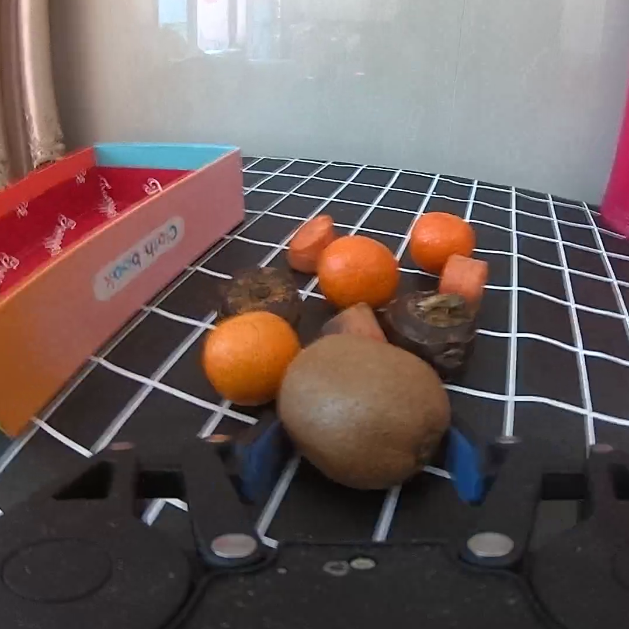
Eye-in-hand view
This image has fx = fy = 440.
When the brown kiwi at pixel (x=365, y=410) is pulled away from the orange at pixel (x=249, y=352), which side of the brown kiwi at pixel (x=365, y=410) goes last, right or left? Left
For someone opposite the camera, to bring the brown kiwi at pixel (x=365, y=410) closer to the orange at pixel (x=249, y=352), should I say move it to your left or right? Right
